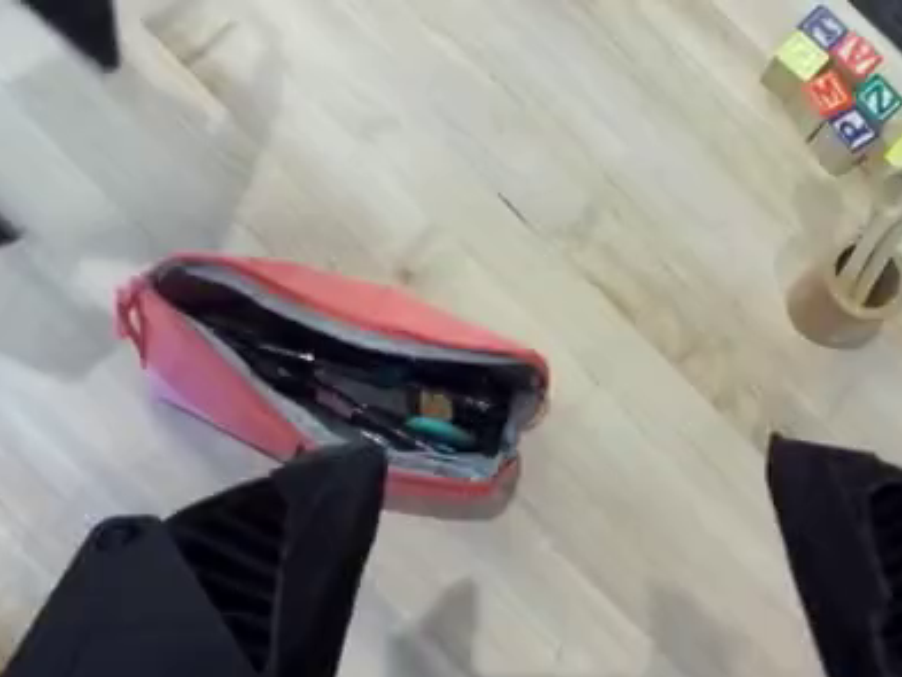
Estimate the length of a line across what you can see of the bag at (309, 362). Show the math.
Actual span ≈ 22.0 cm
Endpoints: (126, 285), (517, 450)
Span in the image = sqrt((517 - 126)^2 + (450 - 285)^2) = 424 px
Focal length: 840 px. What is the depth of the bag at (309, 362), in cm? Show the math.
Depth = focal length * actual span / span in the image = 840 * 22.0 / 424 = 43.6 cm
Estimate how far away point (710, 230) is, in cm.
57.6
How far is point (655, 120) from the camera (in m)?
0.589
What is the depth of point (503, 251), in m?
0.548
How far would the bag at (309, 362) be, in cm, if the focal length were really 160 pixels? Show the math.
Depth = focal length * actual span / span in the image = 160 * 22.0 / 424 = 8.3 cm
